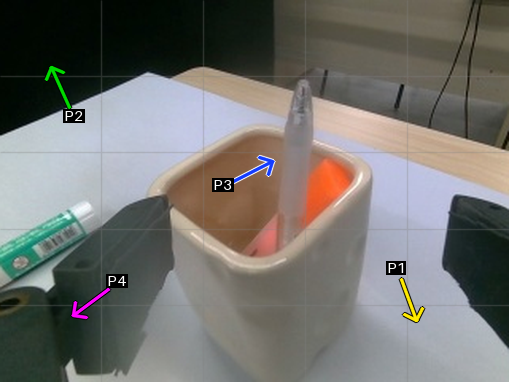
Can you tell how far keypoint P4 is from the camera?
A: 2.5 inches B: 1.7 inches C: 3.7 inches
A
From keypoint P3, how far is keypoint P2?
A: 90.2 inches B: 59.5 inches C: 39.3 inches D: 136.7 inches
C
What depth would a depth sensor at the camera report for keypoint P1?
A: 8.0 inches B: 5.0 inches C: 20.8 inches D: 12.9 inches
A
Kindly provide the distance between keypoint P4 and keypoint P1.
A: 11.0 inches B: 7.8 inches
B
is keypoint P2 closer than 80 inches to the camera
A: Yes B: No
A
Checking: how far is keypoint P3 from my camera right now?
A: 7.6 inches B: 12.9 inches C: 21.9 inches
A
